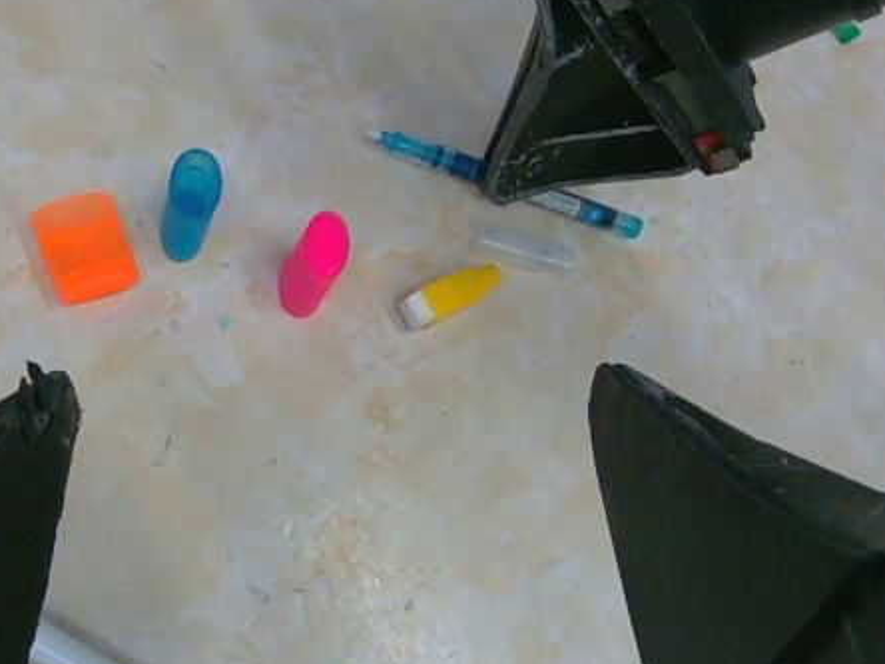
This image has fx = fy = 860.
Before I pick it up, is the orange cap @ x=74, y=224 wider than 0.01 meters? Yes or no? Yes
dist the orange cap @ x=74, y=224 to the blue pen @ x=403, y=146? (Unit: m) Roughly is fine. 0.13 meters
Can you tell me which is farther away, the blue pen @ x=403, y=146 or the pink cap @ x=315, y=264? The blue pen
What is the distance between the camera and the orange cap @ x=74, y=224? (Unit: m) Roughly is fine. 0.27 meters
